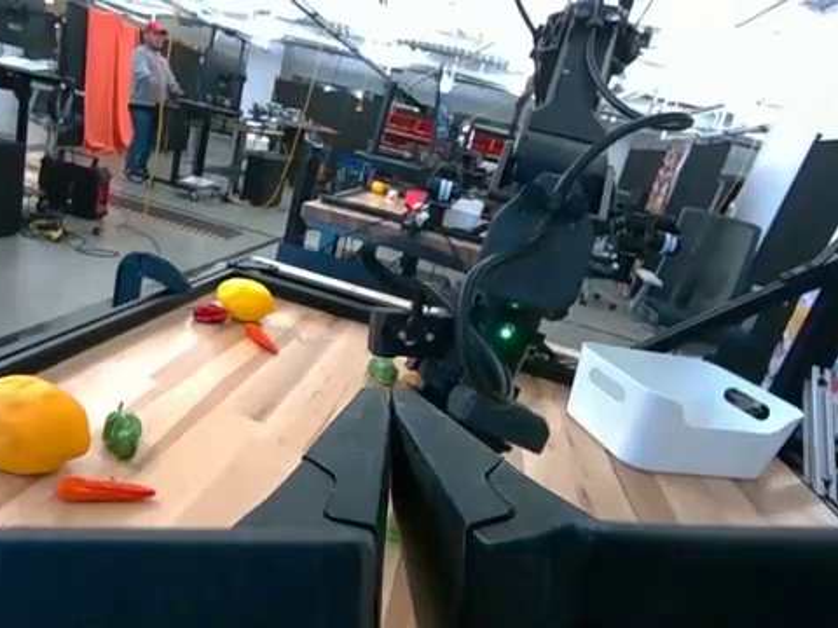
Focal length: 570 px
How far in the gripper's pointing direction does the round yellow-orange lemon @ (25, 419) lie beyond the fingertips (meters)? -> Estimated 0.194 m.
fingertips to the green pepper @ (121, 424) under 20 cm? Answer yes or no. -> No.
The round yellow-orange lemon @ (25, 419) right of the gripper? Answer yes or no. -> No.
